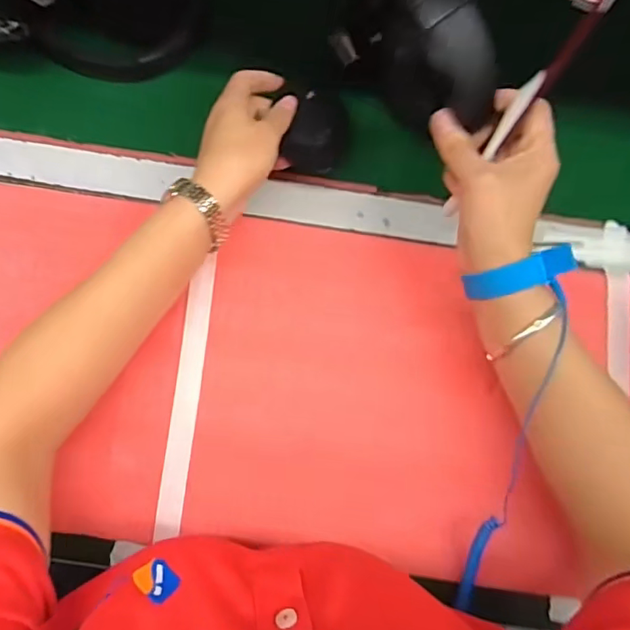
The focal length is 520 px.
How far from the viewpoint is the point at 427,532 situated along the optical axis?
16.71 inches

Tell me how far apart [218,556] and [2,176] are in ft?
1.168

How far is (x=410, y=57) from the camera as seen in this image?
0.402 meters

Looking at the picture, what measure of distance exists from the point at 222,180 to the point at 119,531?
0.905ft

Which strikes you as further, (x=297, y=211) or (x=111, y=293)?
(x=297, y=211)

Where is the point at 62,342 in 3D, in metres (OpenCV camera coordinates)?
(-0.156, 0.017, 0.299)

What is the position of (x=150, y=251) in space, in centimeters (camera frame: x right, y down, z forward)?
(-11.0, -4.1, 32.9)

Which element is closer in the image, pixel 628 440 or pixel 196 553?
pixel 196 553

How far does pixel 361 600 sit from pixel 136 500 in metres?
0.190

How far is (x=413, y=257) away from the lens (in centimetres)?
44.3

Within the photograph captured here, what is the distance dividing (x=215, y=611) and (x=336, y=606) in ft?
0.216

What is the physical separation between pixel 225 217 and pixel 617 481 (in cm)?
31.7

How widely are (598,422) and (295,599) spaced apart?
0.239 meters

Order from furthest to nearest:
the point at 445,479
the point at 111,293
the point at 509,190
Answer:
the point at 445,479, the point at 509,190, the point at 111,293

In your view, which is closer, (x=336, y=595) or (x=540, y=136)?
(x=336, y=595)

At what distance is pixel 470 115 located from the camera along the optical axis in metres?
0.387

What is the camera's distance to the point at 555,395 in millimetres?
406

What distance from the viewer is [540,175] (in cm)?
37.9

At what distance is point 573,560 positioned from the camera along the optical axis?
426 millimetres

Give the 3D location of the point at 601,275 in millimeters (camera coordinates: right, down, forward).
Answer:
(237, -33, 497)

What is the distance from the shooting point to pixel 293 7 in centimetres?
44.8

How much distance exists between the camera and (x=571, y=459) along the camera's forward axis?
40.1 centimetres

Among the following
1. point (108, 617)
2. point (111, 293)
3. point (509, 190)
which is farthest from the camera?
point (509, 190)
